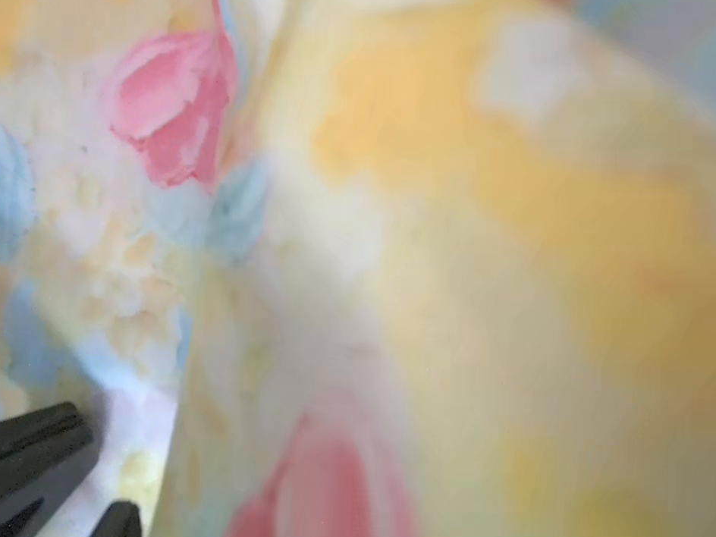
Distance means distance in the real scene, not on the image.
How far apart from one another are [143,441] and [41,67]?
80 mm

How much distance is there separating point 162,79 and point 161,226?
2.8 centimetres

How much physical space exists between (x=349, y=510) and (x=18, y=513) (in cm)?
7.6

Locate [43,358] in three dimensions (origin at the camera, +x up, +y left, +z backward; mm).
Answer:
(-20, 73, -107)

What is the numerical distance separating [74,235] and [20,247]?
1.4 cm

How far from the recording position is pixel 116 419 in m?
0.110

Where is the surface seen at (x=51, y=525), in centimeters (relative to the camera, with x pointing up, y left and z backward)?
(-6.4, 8.1, -12.3)

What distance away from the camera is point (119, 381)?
10.8 cm

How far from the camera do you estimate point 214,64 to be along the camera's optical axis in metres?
0.091

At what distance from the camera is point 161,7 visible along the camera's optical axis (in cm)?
8.9

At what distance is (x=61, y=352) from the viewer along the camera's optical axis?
106 millimetres

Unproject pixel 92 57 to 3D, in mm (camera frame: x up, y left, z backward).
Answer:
(39, 52, -90)

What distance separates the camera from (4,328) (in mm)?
104

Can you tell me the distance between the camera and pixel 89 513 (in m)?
0.119

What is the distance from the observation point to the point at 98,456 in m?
0.112

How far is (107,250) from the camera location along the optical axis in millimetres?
98
